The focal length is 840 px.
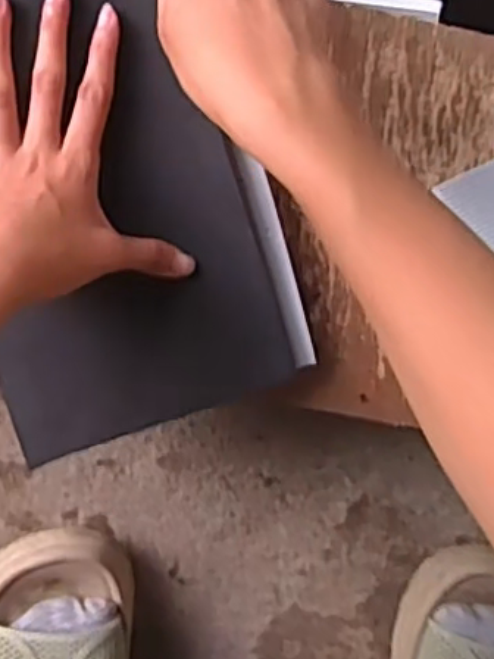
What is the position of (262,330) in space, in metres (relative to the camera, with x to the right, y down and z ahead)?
(0.008, 0.000, 0.461)

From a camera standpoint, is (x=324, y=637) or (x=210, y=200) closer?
(x=210, y=200)

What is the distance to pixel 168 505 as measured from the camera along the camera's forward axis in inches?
22.60

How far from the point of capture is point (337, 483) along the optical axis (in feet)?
1.94

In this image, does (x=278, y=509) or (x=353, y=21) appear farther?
(x=278, y=509)

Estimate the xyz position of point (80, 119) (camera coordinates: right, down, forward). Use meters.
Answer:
(-0.083, -0.104, 0.406)

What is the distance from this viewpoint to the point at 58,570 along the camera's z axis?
0.54 m

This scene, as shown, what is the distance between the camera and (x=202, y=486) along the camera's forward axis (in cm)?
57.6

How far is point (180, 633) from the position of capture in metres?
0.60

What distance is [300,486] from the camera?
0.59 m

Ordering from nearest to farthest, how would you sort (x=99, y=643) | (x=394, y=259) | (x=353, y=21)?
(x=394, y=259)
(x=353, y=21)
(x=99, y=643)

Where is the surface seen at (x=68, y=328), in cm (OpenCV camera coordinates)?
(-9.4, 0.0, 43.9)

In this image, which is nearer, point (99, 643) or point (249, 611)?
point (99, 643)

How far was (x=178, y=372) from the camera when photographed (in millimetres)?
458

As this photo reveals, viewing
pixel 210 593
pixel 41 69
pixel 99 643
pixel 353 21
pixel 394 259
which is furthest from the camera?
pixel 210 593

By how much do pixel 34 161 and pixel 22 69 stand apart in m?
0.05

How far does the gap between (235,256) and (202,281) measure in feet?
0.07

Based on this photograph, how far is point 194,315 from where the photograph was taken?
44.9 centimetres

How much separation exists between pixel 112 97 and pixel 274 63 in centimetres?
12.5

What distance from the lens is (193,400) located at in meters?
0.47

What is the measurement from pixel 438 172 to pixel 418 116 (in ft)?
0.11

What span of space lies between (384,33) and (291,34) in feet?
0.50

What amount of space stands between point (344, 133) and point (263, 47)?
0.05 metres
